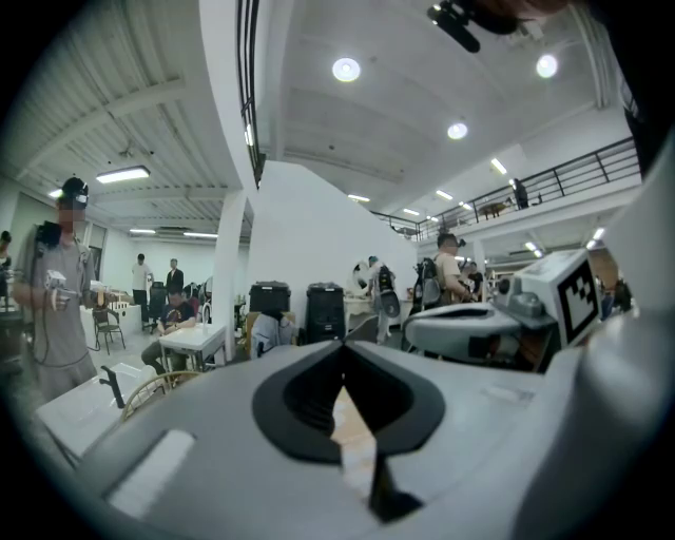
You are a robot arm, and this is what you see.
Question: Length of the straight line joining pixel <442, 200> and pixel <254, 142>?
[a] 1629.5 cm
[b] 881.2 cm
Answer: b

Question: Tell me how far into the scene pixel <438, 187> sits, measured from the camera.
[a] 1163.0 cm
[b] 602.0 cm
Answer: b

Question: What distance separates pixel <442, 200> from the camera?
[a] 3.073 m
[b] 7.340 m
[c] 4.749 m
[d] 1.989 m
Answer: b

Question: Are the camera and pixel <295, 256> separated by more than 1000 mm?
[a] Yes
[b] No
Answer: a

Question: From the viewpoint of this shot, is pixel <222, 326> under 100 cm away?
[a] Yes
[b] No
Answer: b

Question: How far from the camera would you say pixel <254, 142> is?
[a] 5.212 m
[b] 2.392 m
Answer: b

